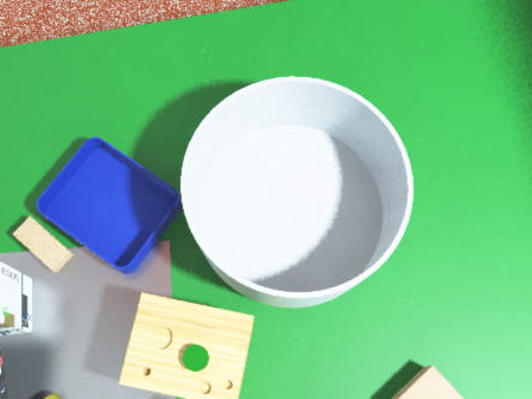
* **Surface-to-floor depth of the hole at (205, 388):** 0.4 cm
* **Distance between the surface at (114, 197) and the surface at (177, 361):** 19.3 cm
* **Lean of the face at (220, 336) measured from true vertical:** 90°
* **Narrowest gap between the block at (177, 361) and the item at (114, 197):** 3.7 cm
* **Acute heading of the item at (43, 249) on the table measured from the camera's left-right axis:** 40°
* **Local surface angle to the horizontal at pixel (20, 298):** 90°
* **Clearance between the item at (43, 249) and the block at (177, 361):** 9.3 cm
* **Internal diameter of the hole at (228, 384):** 0.8 cm
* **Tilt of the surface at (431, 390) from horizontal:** 0°
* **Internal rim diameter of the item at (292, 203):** 19.3 cm
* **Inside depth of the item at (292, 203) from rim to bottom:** 9.4 cm
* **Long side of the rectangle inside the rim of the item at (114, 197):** 11.0 cm
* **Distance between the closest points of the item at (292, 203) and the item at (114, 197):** 1.2 cm
